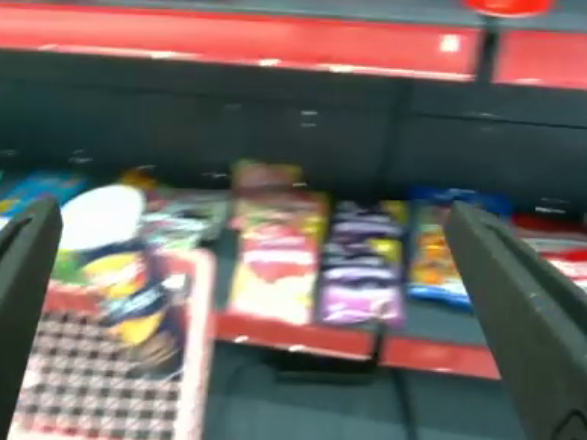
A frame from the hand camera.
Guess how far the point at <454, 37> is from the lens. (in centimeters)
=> roughly 41.3 cm
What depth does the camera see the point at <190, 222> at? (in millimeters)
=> roughly 761 mm
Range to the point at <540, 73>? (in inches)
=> roughly 16.5 in
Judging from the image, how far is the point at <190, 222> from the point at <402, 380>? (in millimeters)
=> roughly 600 mm
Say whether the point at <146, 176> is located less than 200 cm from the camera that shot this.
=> yes
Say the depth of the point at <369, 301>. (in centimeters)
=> roughly 70.2 cm
